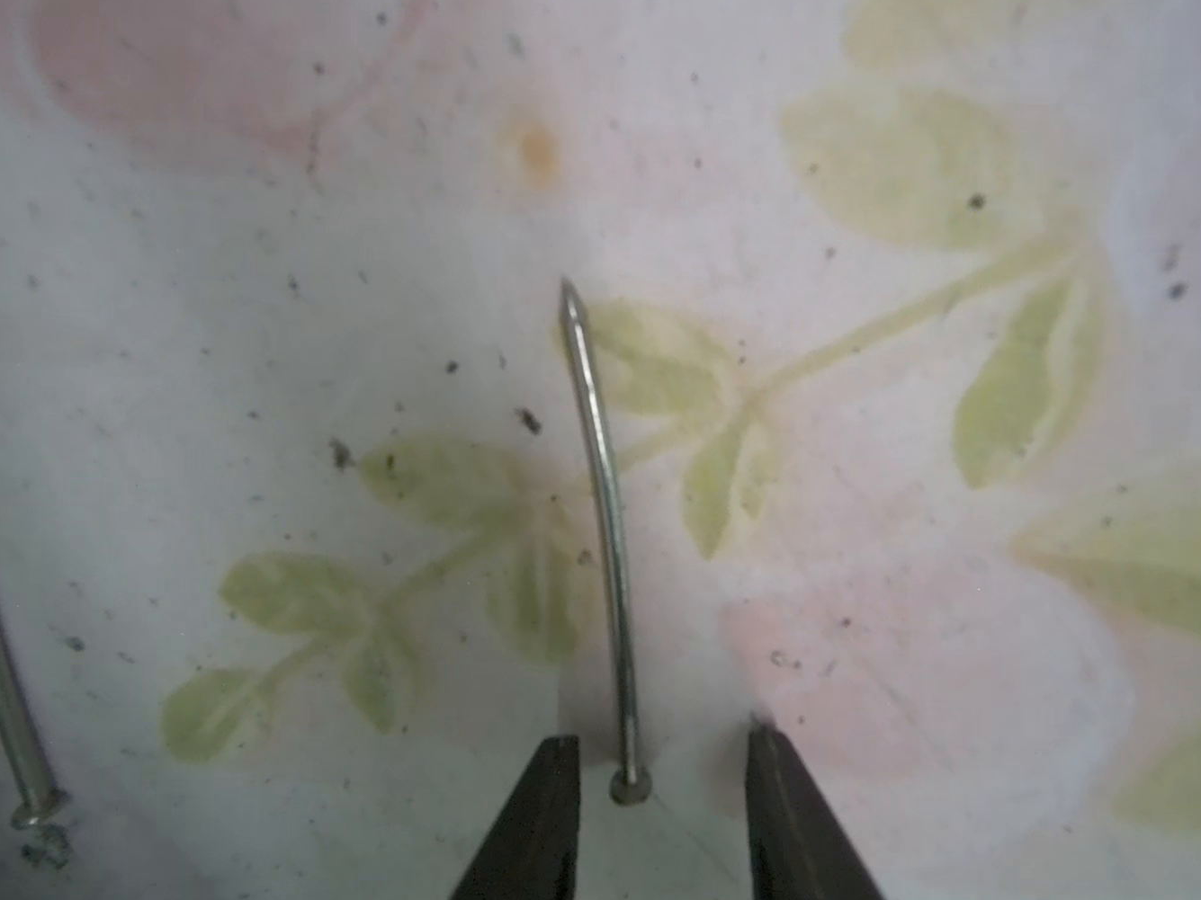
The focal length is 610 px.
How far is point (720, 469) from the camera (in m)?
0.085
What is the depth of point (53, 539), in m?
0.097
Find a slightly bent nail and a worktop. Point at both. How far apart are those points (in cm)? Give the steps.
Slightly bent nail: pixel (604, 511), depth ≈ 8.8 cm
Worktop: pixel (1027, 138), depth ≈ 7.0 cm
Offset across the image ≈ 6.7 cm
Depth offset = 8.8 - 7.0 = 1.8 cm
Distance = sqrt(offset across the image^2 + depth offset^2) = sqrt(6.7^2 + 1.8^2) = 6.9 cm
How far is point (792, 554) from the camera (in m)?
0.088
